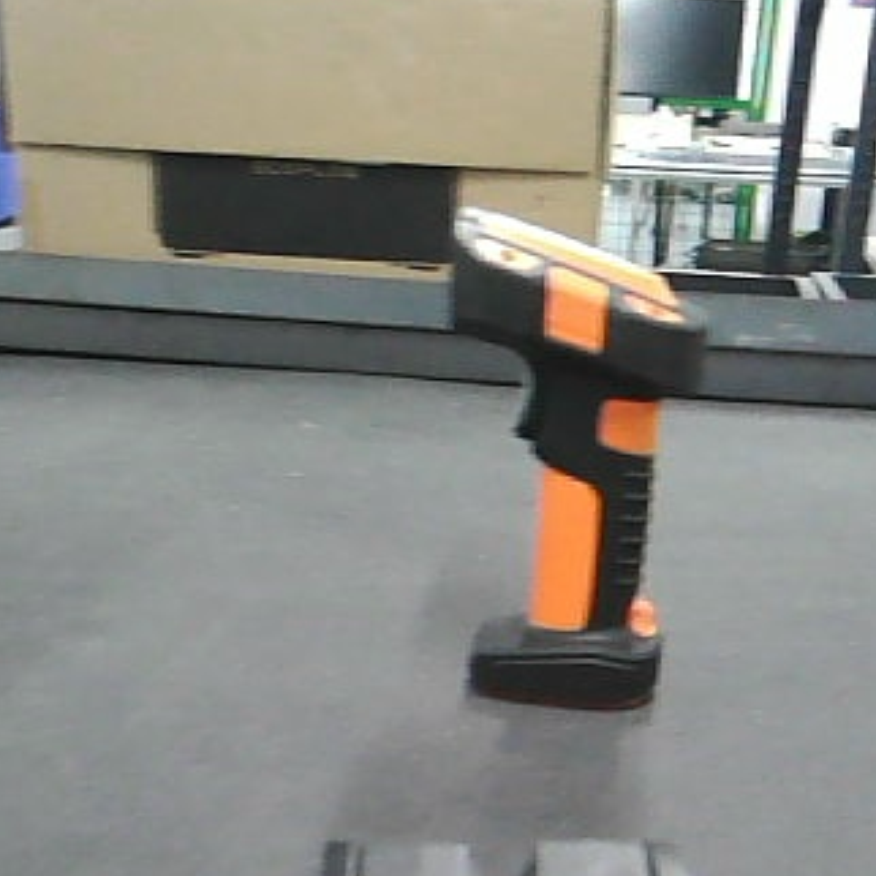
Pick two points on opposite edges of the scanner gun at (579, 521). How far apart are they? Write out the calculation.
Physical size ≈ 17.0 cm
Edges: (579, 243), (579, 705)
Size in pixels = 705 − 243 = 462 px
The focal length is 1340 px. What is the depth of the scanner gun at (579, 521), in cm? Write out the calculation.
Distance = focal length × physical size / size in pixels = 1340 × 17.0 / 462 = 49.3 cm
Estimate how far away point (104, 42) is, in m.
1.020
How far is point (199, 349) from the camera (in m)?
1.070
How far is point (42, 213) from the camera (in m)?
1.075
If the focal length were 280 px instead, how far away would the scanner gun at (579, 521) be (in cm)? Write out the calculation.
Distance = focal length × physical size / size in pixels = 280 × 17.0 / 462 = 10.3 cm
